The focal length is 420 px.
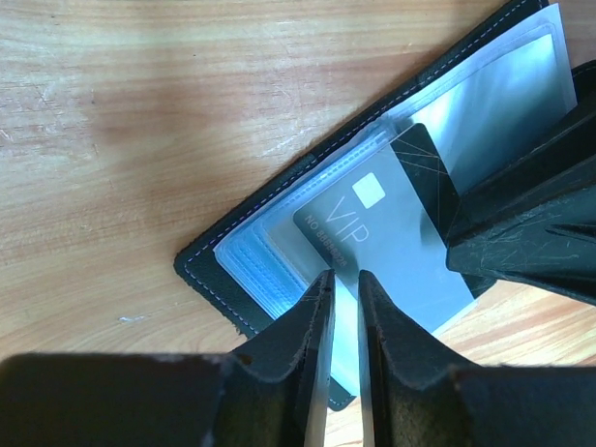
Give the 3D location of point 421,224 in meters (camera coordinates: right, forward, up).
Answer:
(0.046, 0.151, -0.001)

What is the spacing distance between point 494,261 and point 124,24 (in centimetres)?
13.1

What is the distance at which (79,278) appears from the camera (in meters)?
0.134

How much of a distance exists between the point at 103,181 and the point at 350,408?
149 millimetres

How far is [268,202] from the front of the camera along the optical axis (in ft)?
0.450

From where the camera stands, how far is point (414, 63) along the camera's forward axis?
13.8 centimetres

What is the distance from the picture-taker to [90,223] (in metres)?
0.128

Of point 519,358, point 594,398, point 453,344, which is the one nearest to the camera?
point 594,398

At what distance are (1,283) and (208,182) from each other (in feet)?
0.209

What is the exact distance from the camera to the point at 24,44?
0.107 metres

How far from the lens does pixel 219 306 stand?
14.6 cm

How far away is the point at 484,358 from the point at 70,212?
8.17 inches

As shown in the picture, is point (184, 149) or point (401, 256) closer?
point (184, 149)

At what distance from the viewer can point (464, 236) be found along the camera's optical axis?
138mm

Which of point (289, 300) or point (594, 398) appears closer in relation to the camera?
point (594, 398)

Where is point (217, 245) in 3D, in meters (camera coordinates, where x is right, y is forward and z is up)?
(-0.025, 0.137, -0.007)

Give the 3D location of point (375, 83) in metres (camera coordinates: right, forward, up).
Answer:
(0.026, 0.137, 0.046)

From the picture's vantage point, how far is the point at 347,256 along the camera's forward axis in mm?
149

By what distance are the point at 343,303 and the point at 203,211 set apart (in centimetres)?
6.2

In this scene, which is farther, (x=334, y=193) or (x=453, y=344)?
(x=453, y=344)

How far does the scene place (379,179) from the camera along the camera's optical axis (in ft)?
0.461

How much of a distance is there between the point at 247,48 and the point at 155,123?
3.3 centimetres

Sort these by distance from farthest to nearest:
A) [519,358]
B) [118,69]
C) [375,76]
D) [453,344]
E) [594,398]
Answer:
1. [519,358]
2. [453,344]
3. [375,76]
4. [118,69]
5. [594,398]
